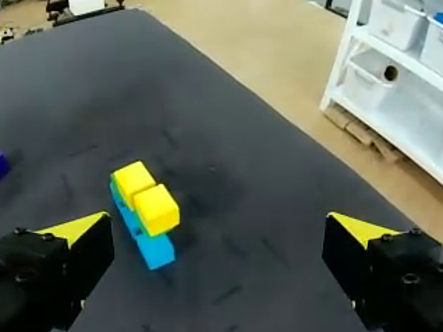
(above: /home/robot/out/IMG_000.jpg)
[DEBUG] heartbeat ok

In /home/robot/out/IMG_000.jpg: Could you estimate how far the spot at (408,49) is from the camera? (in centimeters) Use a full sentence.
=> Looking through the camera, the spot at (408,49) is about 112.7 cm away.
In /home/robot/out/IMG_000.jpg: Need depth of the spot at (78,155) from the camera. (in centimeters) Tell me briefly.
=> The spot at (78,155) sits 38.8 cm from the camera.
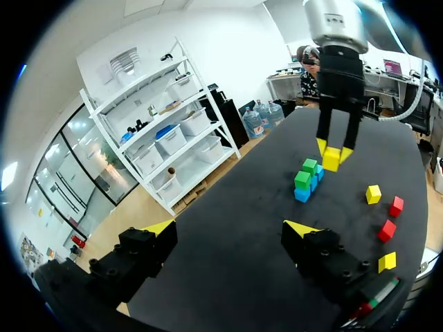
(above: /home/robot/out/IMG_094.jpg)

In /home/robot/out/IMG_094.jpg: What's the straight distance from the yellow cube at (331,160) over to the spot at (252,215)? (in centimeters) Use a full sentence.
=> Measured point to point, the yellow cube at (331,160) and the spot at (252,215) are 22.4 cm apart.
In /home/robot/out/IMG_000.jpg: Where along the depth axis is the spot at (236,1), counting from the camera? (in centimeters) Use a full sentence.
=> The spot at (236,1) lies at roughly 280.7 cm from the camera.
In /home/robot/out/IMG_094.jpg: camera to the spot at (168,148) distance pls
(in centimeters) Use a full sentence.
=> Relative to the camera, the spot at (168,148) sits at a depth of 137.1 cm.
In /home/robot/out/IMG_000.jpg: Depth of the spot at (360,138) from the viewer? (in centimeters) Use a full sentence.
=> From the lens, the spot at (360,138) is about 149.4 cm away.
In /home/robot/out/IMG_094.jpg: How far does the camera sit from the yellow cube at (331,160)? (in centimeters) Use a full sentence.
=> The estimated depth of the yellow cube at (331,160) from the camera is 20.6 cm.
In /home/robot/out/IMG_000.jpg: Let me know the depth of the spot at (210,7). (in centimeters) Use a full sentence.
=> The camera sees the spot at (210,7) at a depth of 260.1 cm.
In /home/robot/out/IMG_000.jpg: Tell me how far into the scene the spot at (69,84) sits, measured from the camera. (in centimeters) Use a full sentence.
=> The z-distance from the camera to the spot at (69,84) is 49.2 cm.
